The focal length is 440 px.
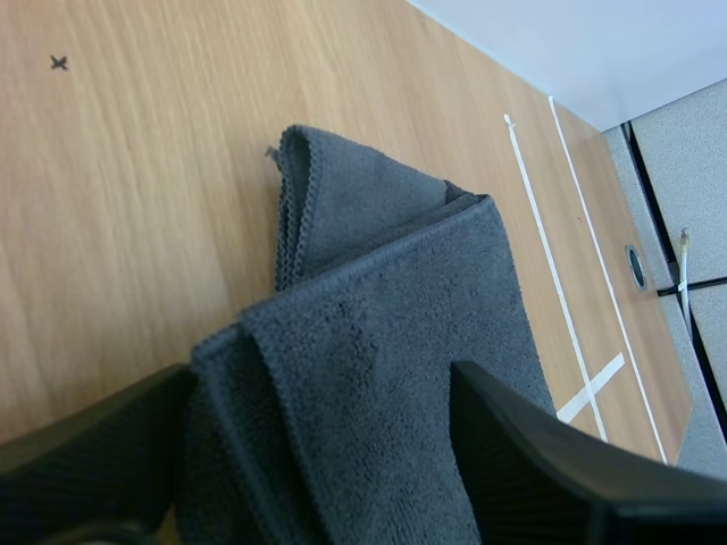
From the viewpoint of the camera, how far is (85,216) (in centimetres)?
11.7

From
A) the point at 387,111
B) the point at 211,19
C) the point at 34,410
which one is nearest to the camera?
the point at 34,410

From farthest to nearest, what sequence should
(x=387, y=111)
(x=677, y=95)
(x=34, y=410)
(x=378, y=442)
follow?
(x=677, y=95)
(x=387, y=111)
(x=378, y=442)
(x=34, y=410)

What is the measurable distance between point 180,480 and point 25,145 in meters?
0.092

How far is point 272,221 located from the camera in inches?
6.40

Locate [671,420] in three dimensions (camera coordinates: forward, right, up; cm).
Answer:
(54.9, 37.8, -19.0)

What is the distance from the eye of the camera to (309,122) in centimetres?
19.1

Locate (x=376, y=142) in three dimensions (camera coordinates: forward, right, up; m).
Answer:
(0.225, 0.003, 0.065)

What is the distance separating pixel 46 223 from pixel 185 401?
0.186 feet

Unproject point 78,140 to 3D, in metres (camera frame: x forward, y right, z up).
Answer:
(0.120, -0.080, 0.036)

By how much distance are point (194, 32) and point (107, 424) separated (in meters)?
0.139

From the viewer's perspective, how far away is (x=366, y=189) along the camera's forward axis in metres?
0.170

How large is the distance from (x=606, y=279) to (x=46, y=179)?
51.0cm

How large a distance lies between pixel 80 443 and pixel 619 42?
1.715 ft

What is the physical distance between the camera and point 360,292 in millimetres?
142

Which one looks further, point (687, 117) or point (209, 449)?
point (687, 117)

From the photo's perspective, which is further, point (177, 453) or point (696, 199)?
point (696, 199)

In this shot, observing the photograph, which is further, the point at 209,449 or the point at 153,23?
the point at 153,23

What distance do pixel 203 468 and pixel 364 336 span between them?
57mm

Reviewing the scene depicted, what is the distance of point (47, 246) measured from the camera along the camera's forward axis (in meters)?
0.109

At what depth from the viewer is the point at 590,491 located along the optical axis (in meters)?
0.054

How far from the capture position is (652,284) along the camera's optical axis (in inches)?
26.92

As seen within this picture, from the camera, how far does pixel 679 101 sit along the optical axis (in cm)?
65.5
